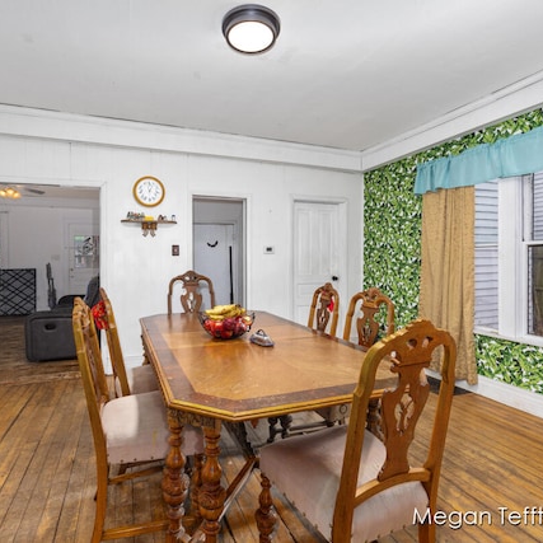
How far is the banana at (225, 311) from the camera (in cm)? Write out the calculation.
Edges: (204, 314), (245, 310)
True size ≈ 23.1 cm
Apparent size = √((245 − 204)² + (314 − 310)²) = 41 px
Focal length ≈ 370 px
Distance = focal length × true size / apparent size = 370 × 23.1 / 41 = 208.5 cm
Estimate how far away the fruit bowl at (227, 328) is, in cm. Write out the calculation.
Edges: (201, 323), (252, 323)
True size ≈ 27.8 cm
Apparent size = 252 − 201 = 51 px
Distance = focal length × true size / apparent size = 370 × 27.8 / 51 = 201.7 cm
